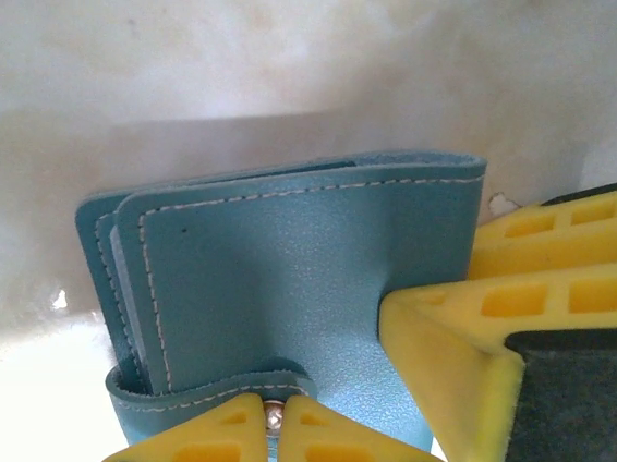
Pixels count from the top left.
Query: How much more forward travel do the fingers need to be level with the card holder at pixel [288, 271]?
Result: 0.2 in
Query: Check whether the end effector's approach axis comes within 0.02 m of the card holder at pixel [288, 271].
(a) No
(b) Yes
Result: (a)
